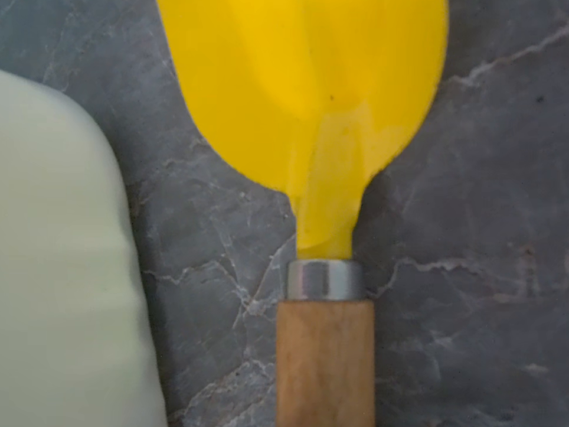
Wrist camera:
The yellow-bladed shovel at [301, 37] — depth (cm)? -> 8.9 cm
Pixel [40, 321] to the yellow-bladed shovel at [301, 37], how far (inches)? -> 3.5 in
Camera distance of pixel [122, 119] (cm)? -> 14.1 cm
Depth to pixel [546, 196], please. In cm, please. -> 7.5 cm
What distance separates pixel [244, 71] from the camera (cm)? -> 9.5 cm
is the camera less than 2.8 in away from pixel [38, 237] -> no
